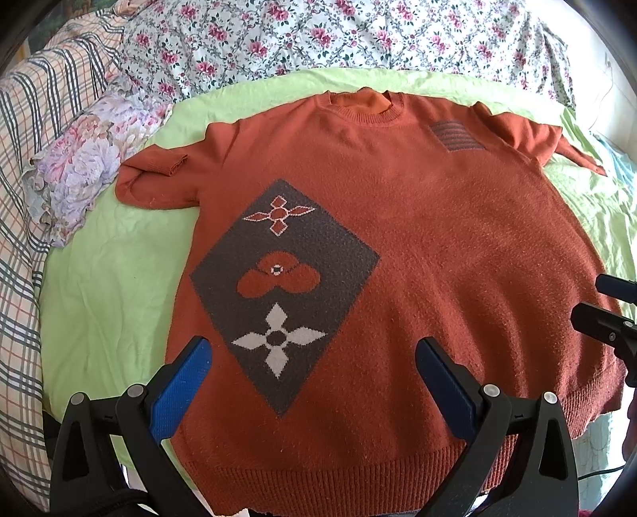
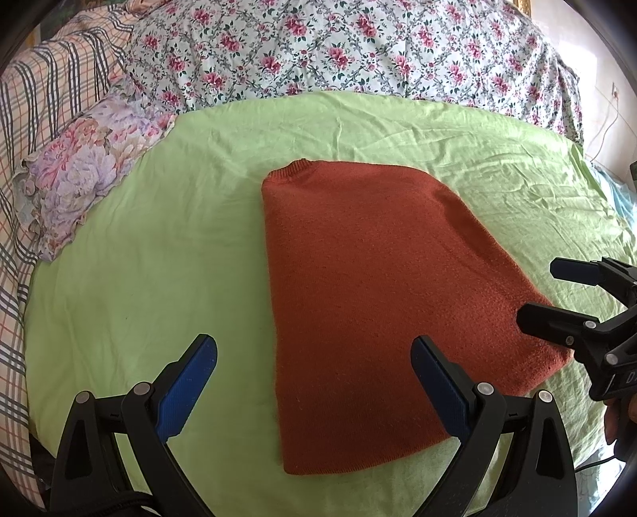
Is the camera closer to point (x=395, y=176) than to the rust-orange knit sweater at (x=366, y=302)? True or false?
false

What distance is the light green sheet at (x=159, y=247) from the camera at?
26.7 cm

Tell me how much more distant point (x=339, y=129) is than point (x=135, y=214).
7.7 cm

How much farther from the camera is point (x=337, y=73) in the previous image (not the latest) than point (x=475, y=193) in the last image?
11.4 cm

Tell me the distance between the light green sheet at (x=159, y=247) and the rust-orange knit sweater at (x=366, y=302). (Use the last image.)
25.6 cm

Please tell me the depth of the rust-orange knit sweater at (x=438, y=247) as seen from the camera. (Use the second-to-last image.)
20.8 cm

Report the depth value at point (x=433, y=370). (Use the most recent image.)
7.9 cm

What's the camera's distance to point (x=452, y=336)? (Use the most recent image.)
15.1 cm

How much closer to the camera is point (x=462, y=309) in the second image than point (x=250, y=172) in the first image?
13.7 cm

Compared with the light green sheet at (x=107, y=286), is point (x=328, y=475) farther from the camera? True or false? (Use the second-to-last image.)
false

